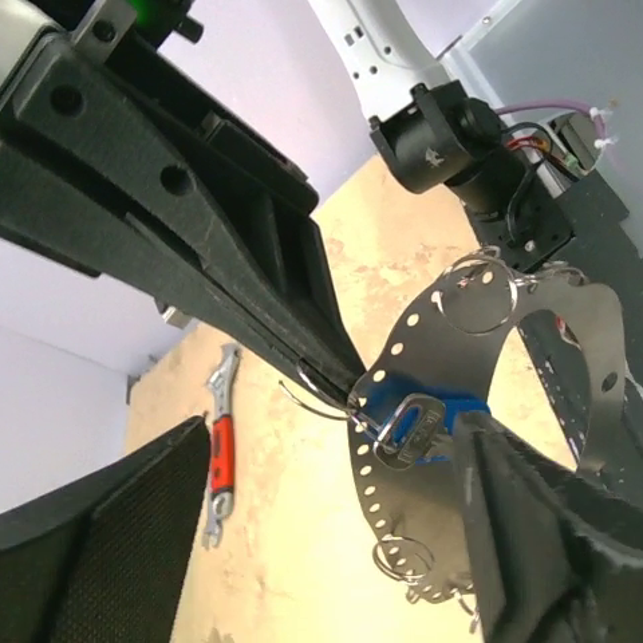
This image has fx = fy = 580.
The range from the camera to the curved perforated metal strip seen at <454, 324> is 6.7 in.
The off-center distance of the curved perforated metal strip seen at <454, 324> from the gripper centerline is 1.3 in right.
